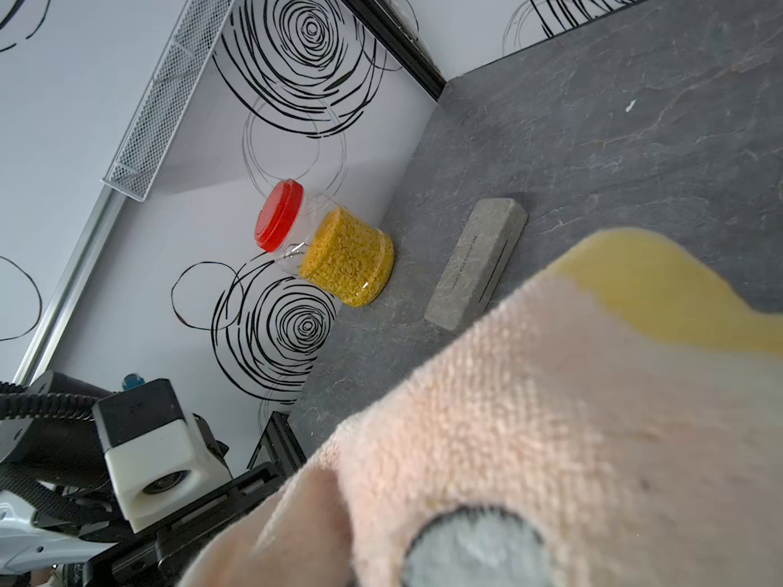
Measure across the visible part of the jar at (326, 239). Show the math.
Physical size ≈ 12.1 cm
Edges: (306, 279), (344, 207)
Size in pixels = √((344 − 306)² + (279 − 207)²) = 81 px
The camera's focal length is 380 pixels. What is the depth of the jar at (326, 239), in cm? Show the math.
Depth = focal length × physical size / size in pixels = 380 × 12.1 / 81 = 56.8 cm
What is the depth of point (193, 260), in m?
0.66
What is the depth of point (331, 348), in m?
0.71
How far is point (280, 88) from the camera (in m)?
0.67
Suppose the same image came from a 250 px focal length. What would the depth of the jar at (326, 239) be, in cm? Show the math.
Depth = focal length × physical size / size in pixels = 250 × 12.1 / 81 = 37.3 cm
